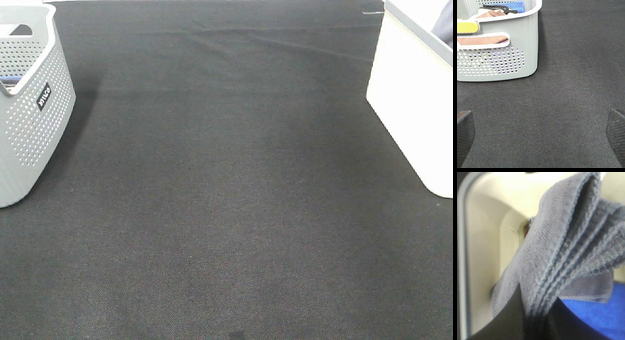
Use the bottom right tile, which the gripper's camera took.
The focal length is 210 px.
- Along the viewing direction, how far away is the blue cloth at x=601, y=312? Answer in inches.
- Around 13.4 inches.
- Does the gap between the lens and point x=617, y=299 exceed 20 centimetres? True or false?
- True.
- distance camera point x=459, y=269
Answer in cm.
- Around 41.6 centimetres.
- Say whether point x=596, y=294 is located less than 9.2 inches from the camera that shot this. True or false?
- False.
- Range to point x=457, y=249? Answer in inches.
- Around 16.7 inches.
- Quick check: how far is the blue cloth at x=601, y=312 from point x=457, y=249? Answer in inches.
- Around 11.6 inches.
